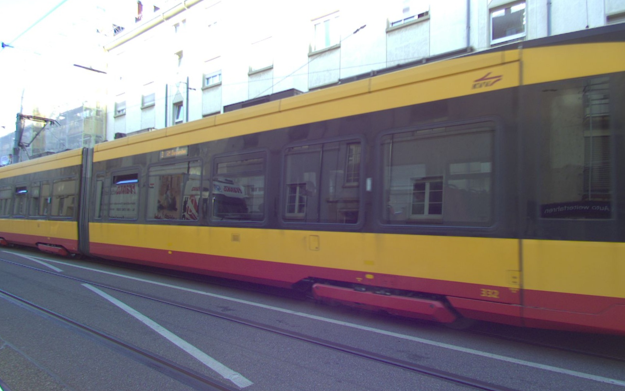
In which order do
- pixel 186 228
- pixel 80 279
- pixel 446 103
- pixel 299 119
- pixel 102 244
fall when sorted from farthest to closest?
pixel 102 244 → pixel 80 279 → pixel 186 228 → pixel 299 119 → pixel 446 103

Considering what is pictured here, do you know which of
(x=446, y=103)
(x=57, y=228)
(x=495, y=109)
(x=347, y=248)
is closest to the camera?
(x=495, y=109)

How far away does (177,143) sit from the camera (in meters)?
7.99

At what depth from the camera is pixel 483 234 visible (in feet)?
13.9

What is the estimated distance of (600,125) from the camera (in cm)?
369

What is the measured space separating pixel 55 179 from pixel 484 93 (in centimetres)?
1284

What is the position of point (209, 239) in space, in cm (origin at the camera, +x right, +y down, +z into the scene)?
(-190, 79, 710)

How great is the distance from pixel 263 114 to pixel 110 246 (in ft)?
18.8

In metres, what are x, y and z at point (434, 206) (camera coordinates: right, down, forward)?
(1.45, 0.13, 4.61)

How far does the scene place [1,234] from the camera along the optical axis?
15148 mm

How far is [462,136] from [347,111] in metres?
2.28

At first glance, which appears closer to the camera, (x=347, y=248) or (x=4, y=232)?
(x=347, y=248)

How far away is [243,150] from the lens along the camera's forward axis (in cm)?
668

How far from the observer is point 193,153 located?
751 cm

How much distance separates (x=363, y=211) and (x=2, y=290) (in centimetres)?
677

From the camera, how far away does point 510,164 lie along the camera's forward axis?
414cm

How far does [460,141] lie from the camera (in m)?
6.60

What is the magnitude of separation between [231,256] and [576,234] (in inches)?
197

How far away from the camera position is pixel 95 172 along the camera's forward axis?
10.4 metres

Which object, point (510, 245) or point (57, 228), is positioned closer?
point (510, 245)

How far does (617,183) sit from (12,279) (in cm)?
1041

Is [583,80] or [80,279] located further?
[80,279]

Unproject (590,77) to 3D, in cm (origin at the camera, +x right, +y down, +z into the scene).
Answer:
(272, -112, 382)
